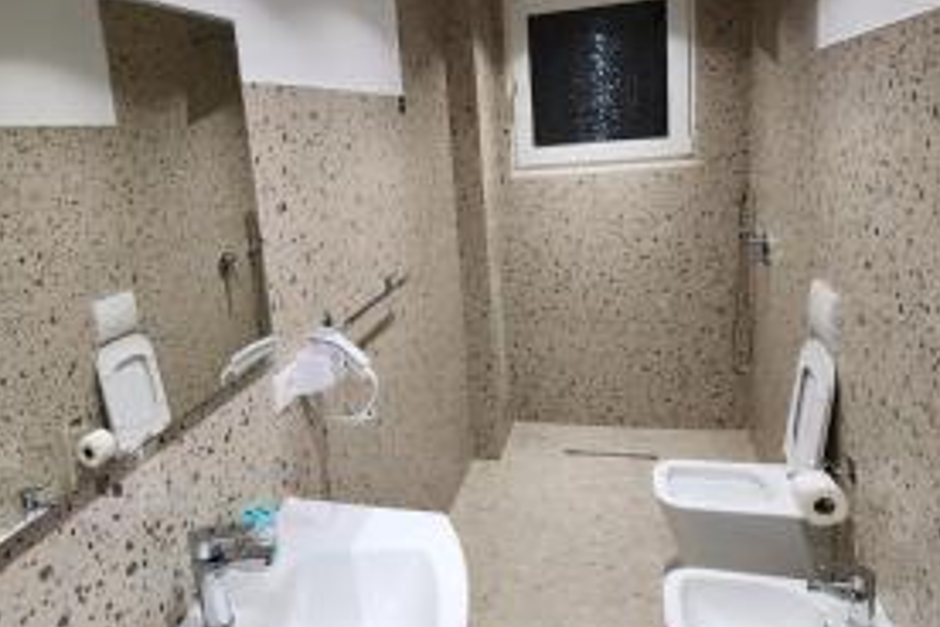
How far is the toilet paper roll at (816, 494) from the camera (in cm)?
189.0
